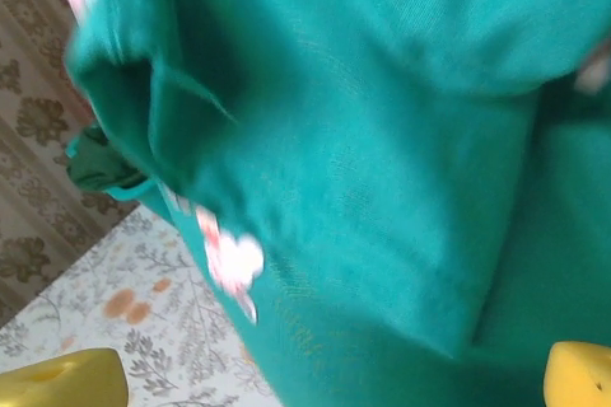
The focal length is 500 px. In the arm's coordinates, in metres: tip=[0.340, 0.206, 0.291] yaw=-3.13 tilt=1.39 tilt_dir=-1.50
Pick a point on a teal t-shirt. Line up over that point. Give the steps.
Teal t-shirt: pixel (367, 173)
Where the gripper would land: below the image
Gap right in the image ≈ 0.013 m
Gap up in the image ≈ 0.049 m
Image right, in the arm's axes = (cos(yaw), sin(yaw)) = (cos(-3.13), sin(-3.13)) = (-1.000, -0.012)
Image up, in the arm's axes = (-sin(yaw), cos(yaw)) = (0.012, -1.000)
Move = gap right × image right + gap up × image up = 0.013 × (-1.000, -0.012) + 0.049 × (0.012, -1.000) = (-0.012, -0.049) m
Goal = tip + move = (0.340, 0.206) + (-0.012, -0.049) = (0.328, 0.157) m
Distance to move = √((-0.012)² + (-0.049)²) = 0.050 m
Lined up to begin with (within 0.02 m)? 0.050 ≥ 0.02, so no
